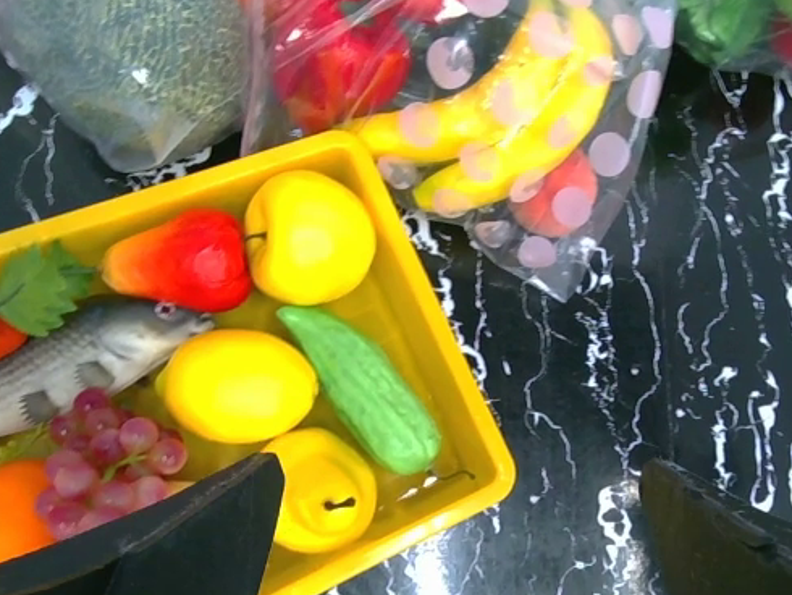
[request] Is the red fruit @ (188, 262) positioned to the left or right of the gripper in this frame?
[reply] Hmm, left.
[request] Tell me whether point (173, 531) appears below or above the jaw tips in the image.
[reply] In the image, point (173, 531) is below the jaw tips.
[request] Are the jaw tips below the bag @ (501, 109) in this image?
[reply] Yes.
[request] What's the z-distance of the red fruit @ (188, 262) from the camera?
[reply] About 34.9 centimetres from the camera.
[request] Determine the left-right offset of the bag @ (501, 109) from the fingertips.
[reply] 1.8 centimetres to the right or so.
